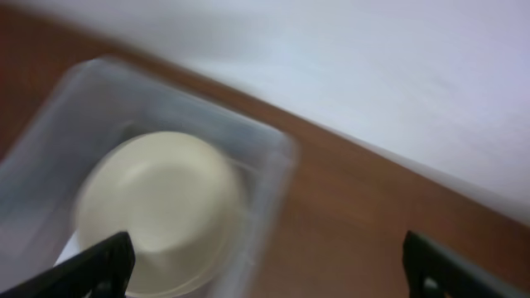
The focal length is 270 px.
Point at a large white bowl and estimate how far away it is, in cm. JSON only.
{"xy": [161, 191], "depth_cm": 39.1}
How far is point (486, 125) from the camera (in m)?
0.359
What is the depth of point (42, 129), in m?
0.411
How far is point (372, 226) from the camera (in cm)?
45.7
